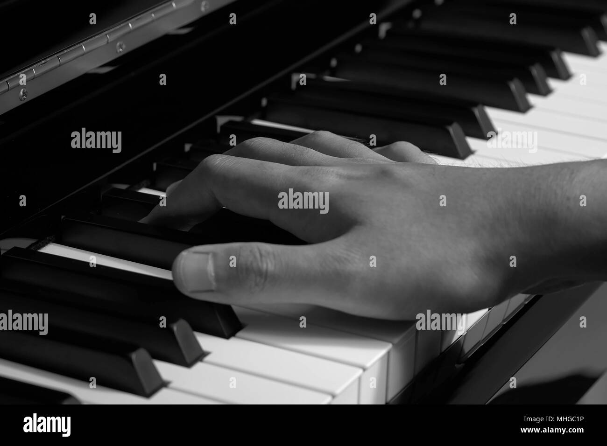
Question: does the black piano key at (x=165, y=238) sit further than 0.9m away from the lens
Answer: no

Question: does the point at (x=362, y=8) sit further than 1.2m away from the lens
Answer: no

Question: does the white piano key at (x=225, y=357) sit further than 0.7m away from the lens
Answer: no

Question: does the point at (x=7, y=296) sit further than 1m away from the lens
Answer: no

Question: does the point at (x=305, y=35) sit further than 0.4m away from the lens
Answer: yes

